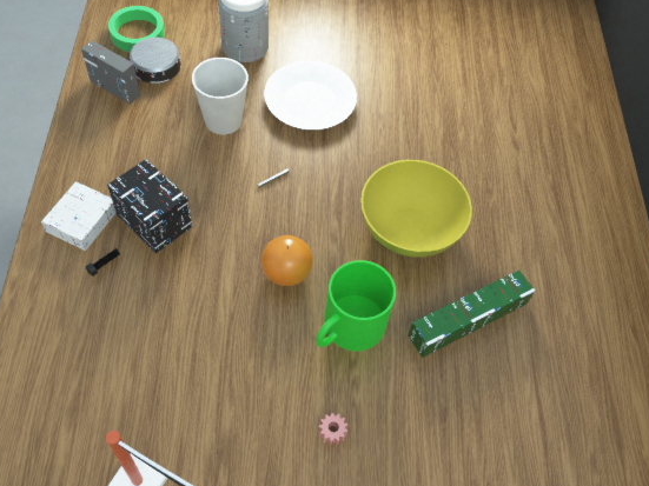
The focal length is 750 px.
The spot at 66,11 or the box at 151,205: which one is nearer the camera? box at 151,205
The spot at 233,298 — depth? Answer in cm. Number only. 110.3
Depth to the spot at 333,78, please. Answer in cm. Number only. 132.9
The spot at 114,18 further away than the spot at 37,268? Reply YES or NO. YES
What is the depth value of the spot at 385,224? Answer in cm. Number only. 118.1
